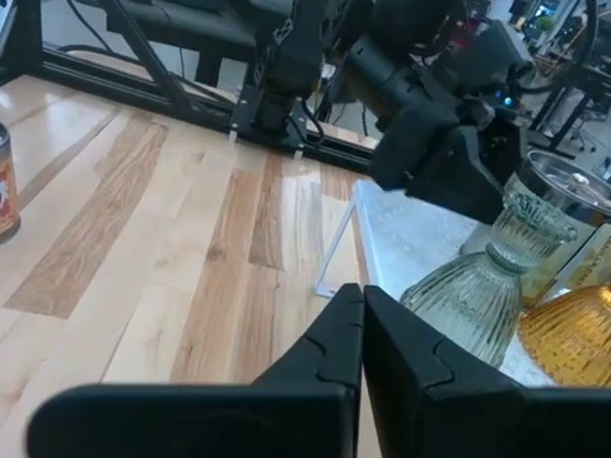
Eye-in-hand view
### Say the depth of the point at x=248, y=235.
I'd say 19.0 inches.

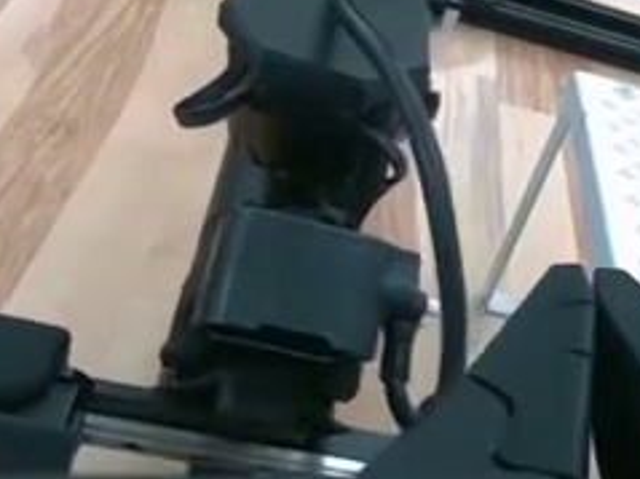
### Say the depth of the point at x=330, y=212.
I'd say 10.8 inches.

